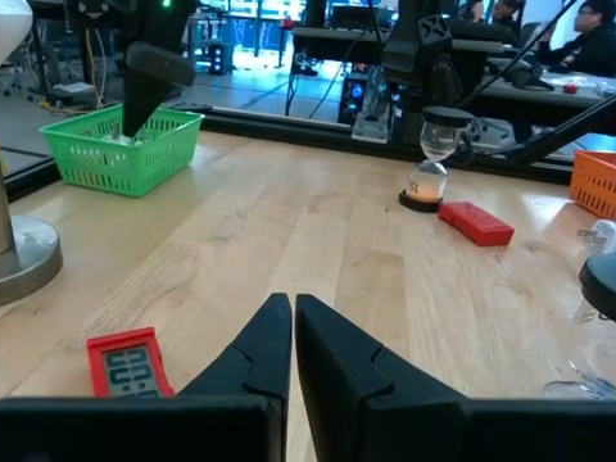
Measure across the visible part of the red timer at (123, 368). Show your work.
Physical span ≈ 3.2 cm
Edges: (92, 374), (161, 361)
Apparent span = sqrt((161 - 92)^2 + (374 - 361)^2) = 70 px
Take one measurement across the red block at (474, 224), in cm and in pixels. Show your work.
Physical span ≈ 6.5 cm
Edges: (443, 205), (506, 243)
Apparent span = sqrt((506 - 443)^2 + (243 - 205)^2) = 74 px
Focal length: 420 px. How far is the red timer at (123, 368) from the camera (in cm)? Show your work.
Depth = focal length * physical span / apparent span = 420 * 3.2 / 70 = 19.2 cm
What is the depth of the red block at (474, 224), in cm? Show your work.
Depth = focal length * physical span / apparent span = 420 * 6.5 / 74 = 36.9 cm
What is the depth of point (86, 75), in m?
3.89
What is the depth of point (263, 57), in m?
4.50
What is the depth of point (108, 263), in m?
0.30
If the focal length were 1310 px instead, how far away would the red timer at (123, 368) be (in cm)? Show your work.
Depth = focal length * physical span / apparent span = 1310 * 3.2 / 70 = 59.9 cm
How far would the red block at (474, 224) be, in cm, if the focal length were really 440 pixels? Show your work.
Depth = focal length * physical span / apparent span = 440 * 6.5 / 74 = 38.6 cm
